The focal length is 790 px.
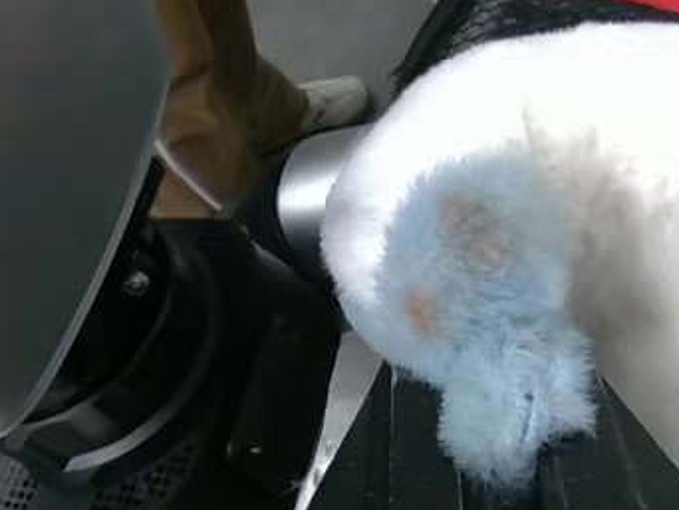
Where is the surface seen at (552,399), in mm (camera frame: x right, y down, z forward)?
(19, 13, 69)

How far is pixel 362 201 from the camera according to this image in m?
0.089

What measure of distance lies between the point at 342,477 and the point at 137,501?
26.8 centimetres

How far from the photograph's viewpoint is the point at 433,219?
7.5 centimetres

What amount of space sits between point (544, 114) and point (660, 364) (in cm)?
3.1

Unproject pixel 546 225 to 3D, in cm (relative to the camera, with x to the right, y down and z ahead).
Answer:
(2.0, -0.3, 7.4)

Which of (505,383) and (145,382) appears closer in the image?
(505,383)

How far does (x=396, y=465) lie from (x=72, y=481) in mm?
281

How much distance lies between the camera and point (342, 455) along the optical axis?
71mm

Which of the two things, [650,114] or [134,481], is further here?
[134,481]

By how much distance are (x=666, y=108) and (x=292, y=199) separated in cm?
35.3

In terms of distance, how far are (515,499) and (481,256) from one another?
0.022m

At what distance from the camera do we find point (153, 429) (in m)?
0.311

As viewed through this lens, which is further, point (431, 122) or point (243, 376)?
point (243, 376)

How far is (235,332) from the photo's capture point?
0.341 meters

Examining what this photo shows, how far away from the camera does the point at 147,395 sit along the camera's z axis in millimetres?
307

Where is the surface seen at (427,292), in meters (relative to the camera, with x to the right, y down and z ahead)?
(0.008, 0.004, 0.074)

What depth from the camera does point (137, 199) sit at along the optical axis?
0.948 ft

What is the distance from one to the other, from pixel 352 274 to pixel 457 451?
0.026m

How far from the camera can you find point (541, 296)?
72mm

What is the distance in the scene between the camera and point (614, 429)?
71 millimetres
